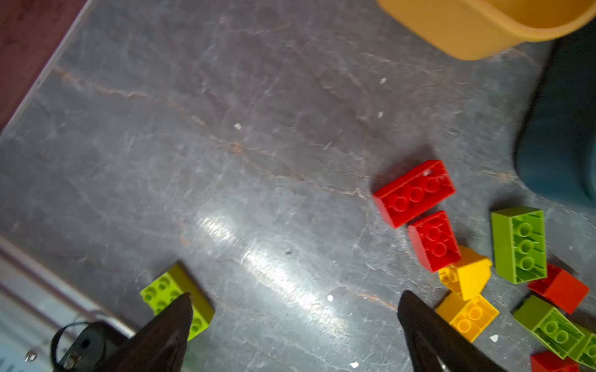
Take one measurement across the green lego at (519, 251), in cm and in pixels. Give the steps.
Real size: about 6.9 cm
Opposite edges: (516, 207), (522, 282)
Size in the image = sqrt((522 - 516)^2 + (282 - 207)^2) = 75 px
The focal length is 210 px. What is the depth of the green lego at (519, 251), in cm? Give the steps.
Distance from the camera = focal length * real size / size in the image = 210 * 6.9 / 75 = 19.3 cm
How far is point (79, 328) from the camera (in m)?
0.216
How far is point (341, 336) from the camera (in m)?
0.227
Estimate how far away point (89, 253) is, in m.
0.209
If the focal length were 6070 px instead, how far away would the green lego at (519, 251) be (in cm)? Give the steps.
Distance from the camera = focal length * real size / size in the image = 6070 * 6.9 / 75 = 558.4 cm
